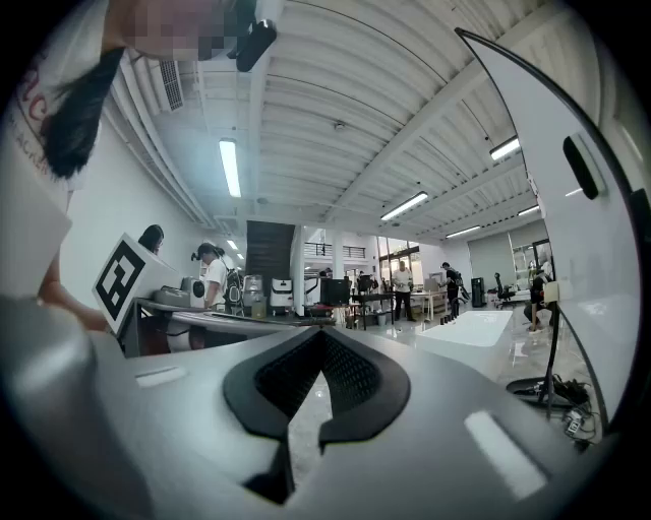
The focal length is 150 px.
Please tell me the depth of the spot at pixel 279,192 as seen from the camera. 2.72 meters
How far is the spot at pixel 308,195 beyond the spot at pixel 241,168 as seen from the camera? 0.91 meters
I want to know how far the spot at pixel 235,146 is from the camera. 1.25 meters
